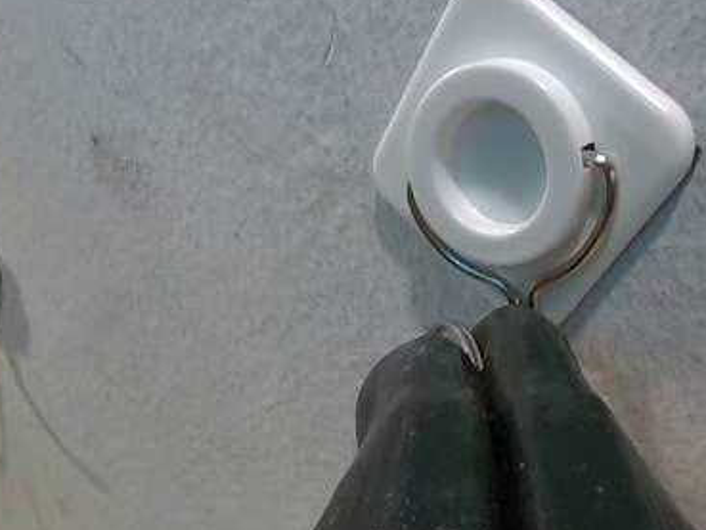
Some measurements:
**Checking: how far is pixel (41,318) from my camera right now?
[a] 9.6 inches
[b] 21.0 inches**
a

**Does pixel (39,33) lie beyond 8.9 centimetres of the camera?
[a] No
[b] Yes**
b

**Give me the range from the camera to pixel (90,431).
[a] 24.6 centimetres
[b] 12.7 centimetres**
a

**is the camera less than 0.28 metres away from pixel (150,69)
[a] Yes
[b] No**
a

